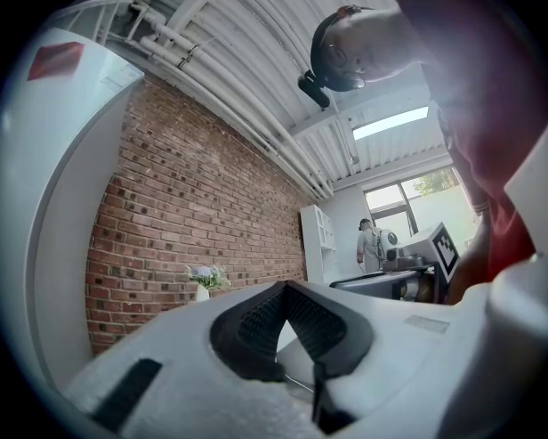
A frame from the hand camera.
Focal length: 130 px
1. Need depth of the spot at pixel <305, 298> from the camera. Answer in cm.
8.4
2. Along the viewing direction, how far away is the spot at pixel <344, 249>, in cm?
252.5
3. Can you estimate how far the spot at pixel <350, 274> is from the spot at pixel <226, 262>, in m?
2.412
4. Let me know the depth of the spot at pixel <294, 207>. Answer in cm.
212.0
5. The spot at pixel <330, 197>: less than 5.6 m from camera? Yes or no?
Yes
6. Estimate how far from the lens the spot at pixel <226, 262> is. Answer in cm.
97.5
